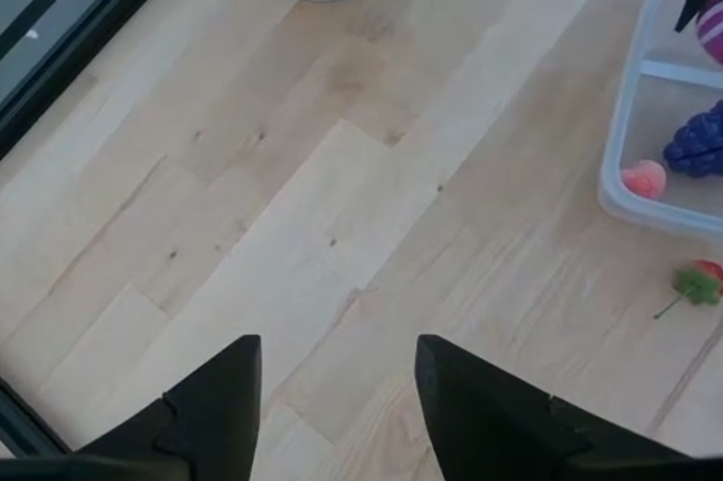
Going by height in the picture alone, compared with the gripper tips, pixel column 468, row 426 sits lower.
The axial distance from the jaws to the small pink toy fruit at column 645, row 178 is 8.1 inches.
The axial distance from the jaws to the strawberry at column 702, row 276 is 7.0 inches.
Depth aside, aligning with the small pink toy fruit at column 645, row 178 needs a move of 8.0 inches to the right and 0.4 inches up.
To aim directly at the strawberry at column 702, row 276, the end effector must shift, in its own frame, down.
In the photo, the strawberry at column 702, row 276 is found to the right of the gripper.
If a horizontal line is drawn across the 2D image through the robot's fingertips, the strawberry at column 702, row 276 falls above it.
